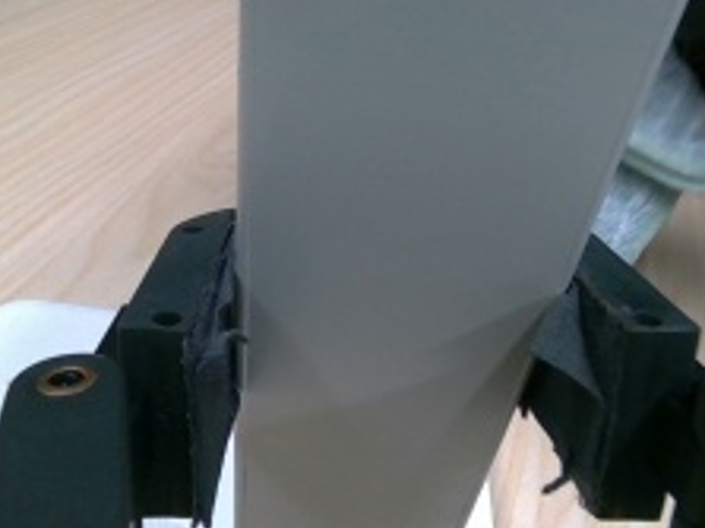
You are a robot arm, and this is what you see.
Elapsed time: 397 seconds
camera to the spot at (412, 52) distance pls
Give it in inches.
2.7 in
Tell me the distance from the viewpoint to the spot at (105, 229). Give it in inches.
11.5 in
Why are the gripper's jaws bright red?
They aren't red; they're black.
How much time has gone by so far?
397 seconds have gone by.
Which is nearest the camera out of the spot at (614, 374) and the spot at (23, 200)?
the spot at (614, 374)
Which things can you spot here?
Black gripper jaws, a flat grey object, a wood-grain surface, something white, and something pale and translucent.
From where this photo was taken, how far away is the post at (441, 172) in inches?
3.0 in
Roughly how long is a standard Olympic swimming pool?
An Olympic swimming pool is 50 metres long.
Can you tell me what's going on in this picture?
Two black gripper jaws are on either side of a smooth, flat grey object above a light wood-grain surface.
